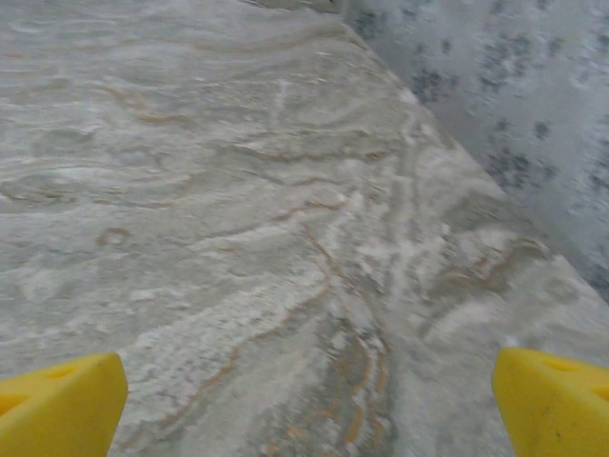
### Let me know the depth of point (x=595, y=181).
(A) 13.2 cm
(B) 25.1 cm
(B)

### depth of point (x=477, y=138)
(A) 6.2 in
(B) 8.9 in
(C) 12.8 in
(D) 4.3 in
(C)

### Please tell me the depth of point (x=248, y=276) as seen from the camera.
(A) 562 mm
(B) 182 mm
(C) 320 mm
(B)

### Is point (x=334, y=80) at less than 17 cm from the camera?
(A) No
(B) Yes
(A)

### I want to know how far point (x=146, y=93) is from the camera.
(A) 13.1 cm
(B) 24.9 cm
(B)

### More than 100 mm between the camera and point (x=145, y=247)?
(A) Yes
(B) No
(A)

